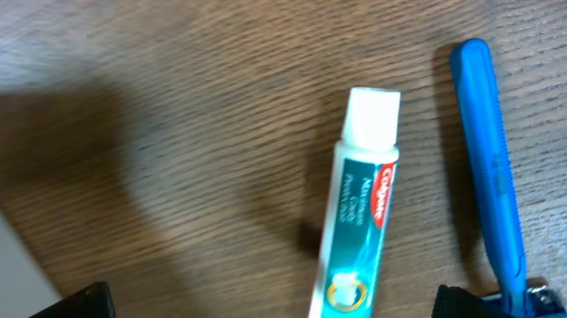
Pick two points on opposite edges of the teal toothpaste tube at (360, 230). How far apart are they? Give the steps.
Real span: about 2.1 cm
Opposite edges: (325, 224), (383, 234)
Apparent span = sqrt((383 - 325)^2 + (234 - 224)^2) = 59 px
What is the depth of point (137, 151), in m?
0.14
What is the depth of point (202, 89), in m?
0.13
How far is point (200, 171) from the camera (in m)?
0.14
